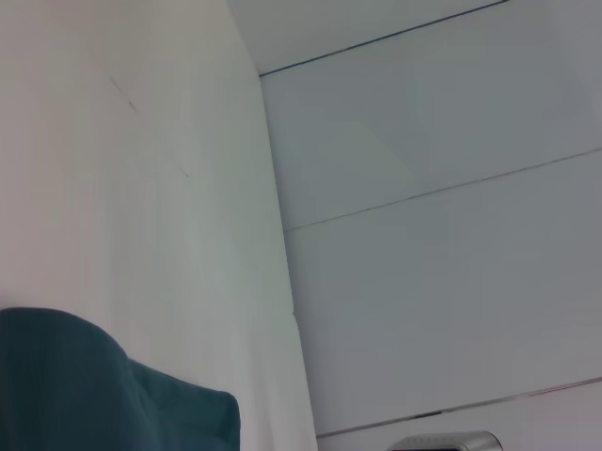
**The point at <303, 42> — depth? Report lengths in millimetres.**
approx. 1210 millimetres

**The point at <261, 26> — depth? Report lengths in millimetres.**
approx. 1161 millimetres

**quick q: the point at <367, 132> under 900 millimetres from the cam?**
nope

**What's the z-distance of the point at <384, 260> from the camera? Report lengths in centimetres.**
approx. 103.3 centimetres

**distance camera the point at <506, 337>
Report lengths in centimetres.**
approx. 92.0 centimetres

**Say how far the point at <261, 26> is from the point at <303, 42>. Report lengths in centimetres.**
approx. 9.8 centimetres

